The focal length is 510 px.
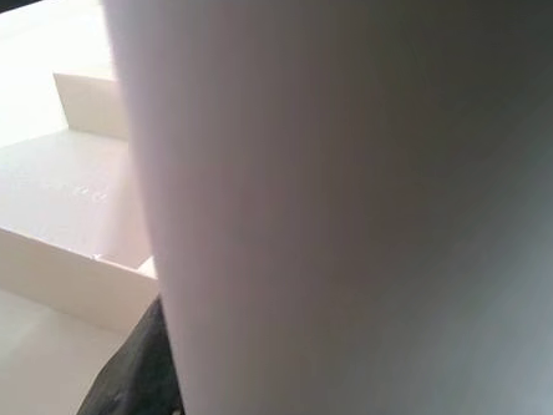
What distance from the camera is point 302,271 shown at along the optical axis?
51 millimetres

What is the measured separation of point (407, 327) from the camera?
0.052 meters

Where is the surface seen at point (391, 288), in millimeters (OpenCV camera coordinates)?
(12, 8, 51)

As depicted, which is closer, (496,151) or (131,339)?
(496,151)

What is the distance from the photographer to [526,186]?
45 mm

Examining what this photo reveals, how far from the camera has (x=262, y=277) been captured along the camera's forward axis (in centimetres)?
5.3

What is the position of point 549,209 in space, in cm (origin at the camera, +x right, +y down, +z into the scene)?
(2.6, 0.0, 4.7)

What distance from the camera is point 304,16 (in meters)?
0.042

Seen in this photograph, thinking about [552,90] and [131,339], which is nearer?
[552,90]

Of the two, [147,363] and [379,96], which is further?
[147,363]

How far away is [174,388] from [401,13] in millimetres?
49

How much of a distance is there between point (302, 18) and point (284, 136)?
0.010 m

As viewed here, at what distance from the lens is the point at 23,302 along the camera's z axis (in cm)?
20.3

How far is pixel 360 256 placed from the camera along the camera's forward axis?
1.95 inches

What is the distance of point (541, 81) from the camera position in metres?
0.042

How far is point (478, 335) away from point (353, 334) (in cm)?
1.3

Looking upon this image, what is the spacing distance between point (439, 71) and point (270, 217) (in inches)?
0.80

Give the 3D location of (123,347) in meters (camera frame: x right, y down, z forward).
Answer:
(-0.021, 0.019, 0.070)

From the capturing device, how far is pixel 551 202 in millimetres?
46
